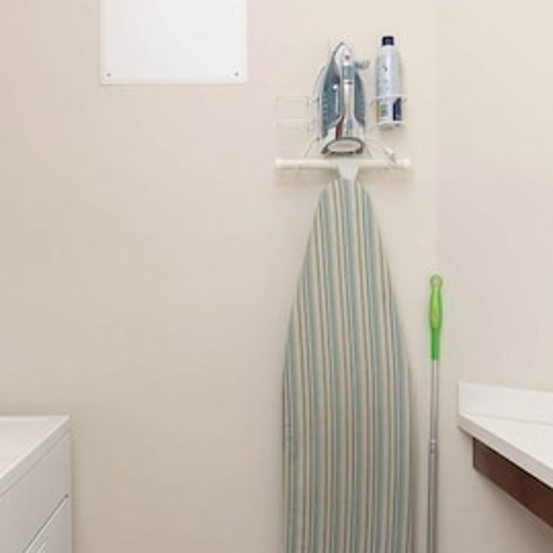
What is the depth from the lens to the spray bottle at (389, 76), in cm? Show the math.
Edge pixels: (387, 35), (390, 129)
Real span across the view ≈ 25.8 cm
Apparent span = √((390 - 387)² + (129 - 35)²) = 94 px
Focal length ≈ 600 px
Distance from the camera = focal length · real span / apparent span = 600 · 25.8 / 94 = 164.7 cm
